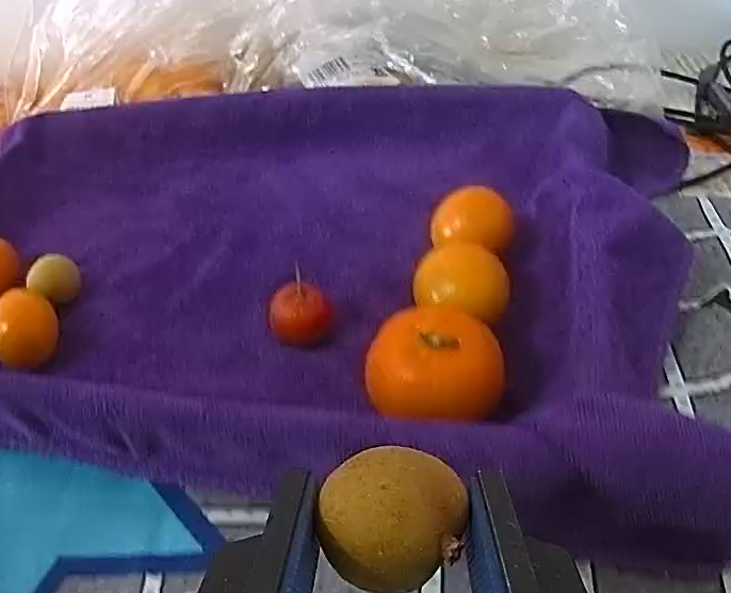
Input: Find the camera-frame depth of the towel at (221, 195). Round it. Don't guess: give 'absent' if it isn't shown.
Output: Maybe 33 centimeters.
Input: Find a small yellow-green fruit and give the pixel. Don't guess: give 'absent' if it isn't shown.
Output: (52, 277)
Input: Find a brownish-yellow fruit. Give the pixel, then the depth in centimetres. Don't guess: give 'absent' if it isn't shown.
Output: (393, 520), 10 centimeters
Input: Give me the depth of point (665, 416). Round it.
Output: 15 centimeters from the camera.
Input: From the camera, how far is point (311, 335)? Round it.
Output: It's about 23 centimeters away.
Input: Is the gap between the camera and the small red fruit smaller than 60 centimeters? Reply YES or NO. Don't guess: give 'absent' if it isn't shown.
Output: YES.
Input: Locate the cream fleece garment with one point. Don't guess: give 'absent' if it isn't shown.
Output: absent
